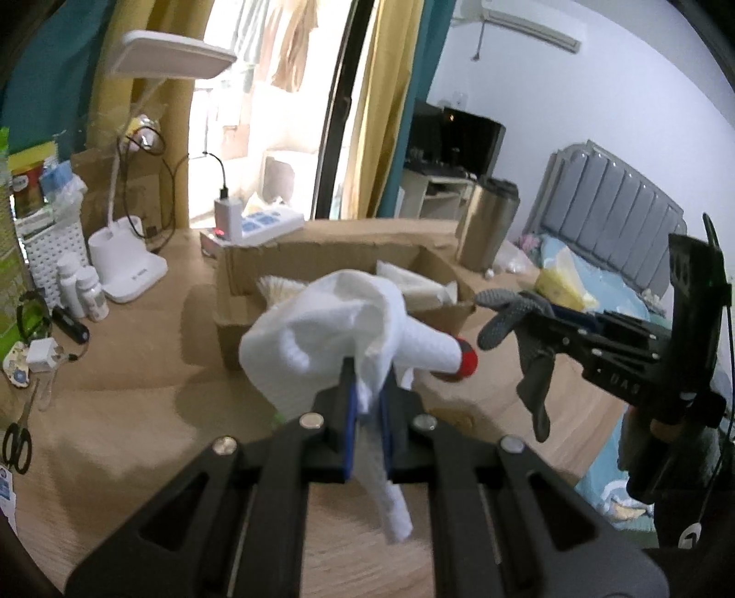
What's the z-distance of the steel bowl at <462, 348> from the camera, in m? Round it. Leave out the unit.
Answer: not in this picture
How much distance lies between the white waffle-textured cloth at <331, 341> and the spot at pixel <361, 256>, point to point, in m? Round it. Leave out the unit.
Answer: 0.24
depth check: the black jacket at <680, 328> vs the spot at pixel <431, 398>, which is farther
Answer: not visible
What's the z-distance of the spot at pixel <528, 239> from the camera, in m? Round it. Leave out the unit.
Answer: 1.72
